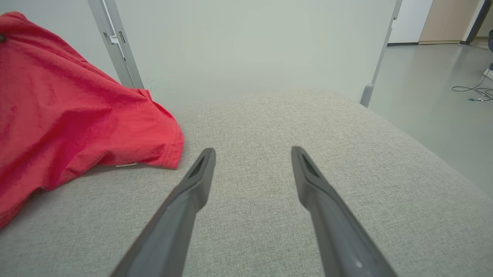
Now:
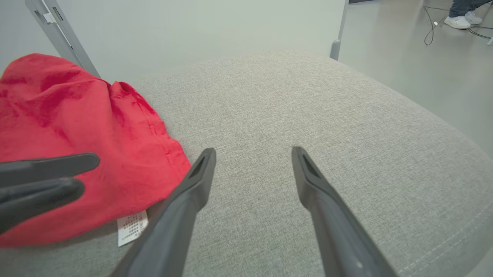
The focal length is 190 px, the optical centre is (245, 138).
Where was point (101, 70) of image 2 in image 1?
[147, 88]
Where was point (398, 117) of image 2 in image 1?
[432, 182]
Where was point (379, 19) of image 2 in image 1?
[415, 65]
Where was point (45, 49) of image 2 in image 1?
[105, 64]
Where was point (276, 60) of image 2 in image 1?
[311, 104]
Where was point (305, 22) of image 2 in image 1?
[339, 66]
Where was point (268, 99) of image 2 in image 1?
[302, 145]
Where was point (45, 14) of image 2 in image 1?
[111, 36]
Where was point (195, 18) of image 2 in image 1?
[237, 53]
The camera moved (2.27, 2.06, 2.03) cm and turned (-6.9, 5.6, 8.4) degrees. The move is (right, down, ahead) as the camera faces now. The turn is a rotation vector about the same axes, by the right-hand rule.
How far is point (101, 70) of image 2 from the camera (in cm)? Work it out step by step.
In image 1: (147, 88)
Lens distortion: small
With the camera's turn undone = (147, 88) rotated by (6.9, -5.6, -8.4) degrees = (109, 77)
Parallax in x = 109 - 101 = 8 px, too small to triangulate
Estimated depth ≈ 63.0 cm
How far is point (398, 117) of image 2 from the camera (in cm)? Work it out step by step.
In image 1: (432, 182)
Lens distortion: too large to triangulate
Estimated depth ≈ 24.0 cm
